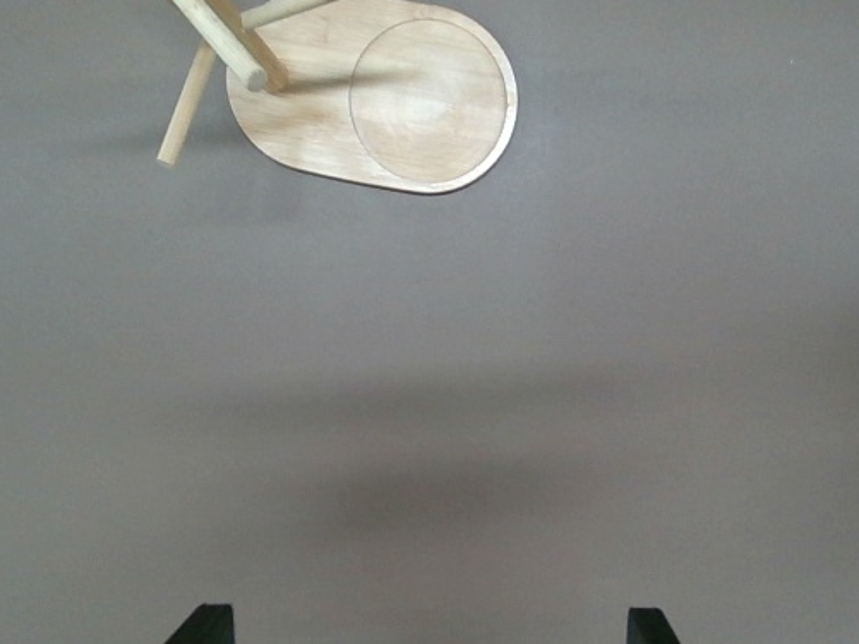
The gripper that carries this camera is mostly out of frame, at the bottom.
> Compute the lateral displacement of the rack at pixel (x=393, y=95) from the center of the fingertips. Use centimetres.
Approximately 5.2 cm left.
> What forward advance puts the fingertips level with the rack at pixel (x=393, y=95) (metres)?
0.361 m along the approach axis.
